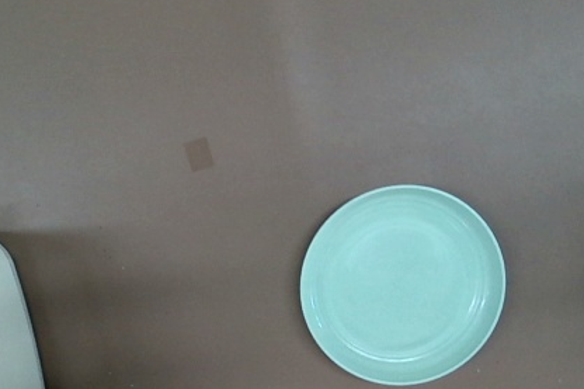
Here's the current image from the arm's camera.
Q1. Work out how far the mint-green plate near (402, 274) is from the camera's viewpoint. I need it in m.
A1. approximately 0.548 metres

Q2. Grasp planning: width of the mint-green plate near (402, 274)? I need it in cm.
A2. approximately 20.0 centimetres

